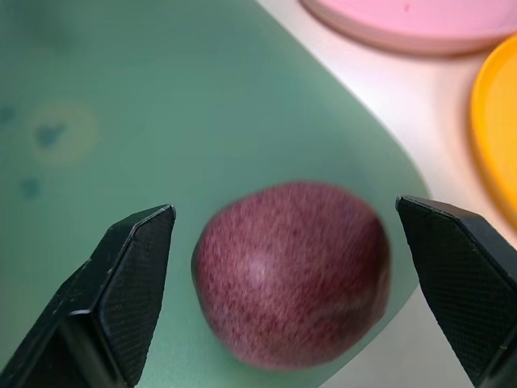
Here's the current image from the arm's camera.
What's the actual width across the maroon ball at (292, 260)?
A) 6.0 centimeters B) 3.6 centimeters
A
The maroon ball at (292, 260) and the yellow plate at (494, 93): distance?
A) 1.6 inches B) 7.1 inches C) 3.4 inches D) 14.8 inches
B
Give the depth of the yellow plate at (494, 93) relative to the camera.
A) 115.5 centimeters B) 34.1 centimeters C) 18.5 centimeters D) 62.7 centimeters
C
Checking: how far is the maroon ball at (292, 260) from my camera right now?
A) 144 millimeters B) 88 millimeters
B
